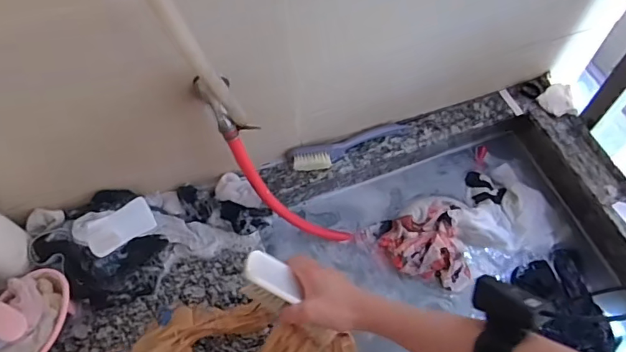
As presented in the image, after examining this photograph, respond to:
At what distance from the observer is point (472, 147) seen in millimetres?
1008

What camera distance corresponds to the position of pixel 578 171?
837 millimetres

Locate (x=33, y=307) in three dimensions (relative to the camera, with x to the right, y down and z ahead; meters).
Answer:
(-0.369, 0.174, 0.644)

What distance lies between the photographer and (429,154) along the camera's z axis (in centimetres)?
96.2

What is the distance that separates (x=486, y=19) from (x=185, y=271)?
0.640 metres

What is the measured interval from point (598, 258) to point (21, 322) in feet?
3.050

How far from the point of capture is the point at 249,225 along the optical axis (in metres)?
0.775

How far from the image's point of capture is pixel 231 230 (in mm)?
777

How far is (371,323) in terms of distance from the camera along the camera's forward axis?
543mm

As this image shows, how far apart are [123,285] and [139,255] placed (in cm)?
4.9

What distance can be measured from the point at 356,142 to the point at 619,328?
1.789ft

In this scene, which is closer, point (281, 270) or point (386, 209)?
point (281, 270)

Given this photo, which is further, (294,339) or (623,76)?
(623,76)

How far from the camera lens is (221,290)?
742 millimetres

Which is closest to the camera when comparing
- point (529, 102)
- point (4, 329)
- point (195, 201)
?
point (4, 329)

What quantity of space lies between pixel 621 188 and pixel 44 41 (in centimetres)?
87.6

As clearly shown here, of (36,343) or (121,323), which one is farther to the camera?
(121,323)

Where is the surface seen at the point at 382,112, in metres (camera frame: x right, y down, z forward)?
(0.124, -0.113, 0.871)

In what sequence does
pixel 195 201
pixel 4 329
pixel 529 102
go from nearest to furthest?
pixel 4 329 < pixel 195 201 < pixel 529 102

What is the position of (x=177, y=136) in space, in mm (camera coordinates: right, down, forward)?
(-199, -58, 713)

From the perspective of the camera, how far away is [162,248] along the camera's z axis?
765mm

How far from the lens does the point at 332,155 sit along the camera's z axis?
85.4cm

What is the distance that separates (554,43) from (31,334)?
936 millimetres
